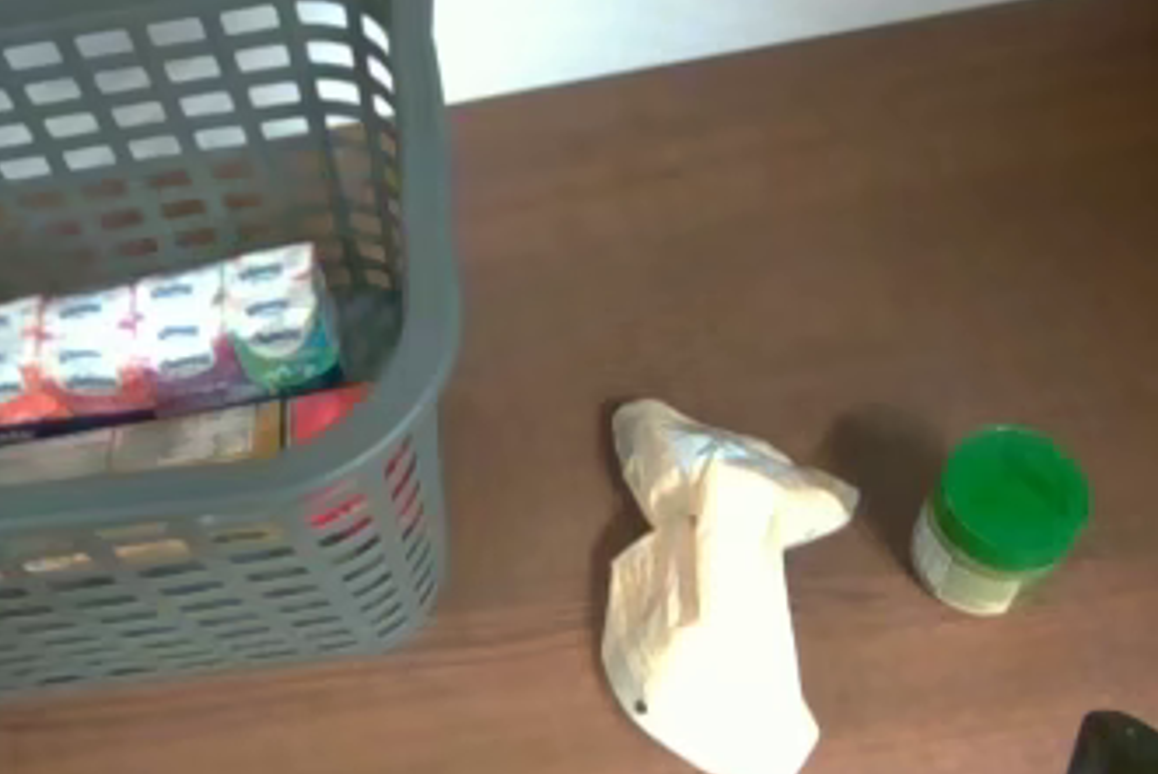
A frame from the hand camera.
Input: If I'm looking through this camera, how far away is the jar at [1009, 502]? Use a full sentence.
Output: The camera sees the jar at [1009, 502] at a depth of 523 mm.
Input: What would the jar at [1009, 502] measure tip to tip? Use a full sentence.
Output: Physically, the jar at [1009, 502] is about 97 mm in length.
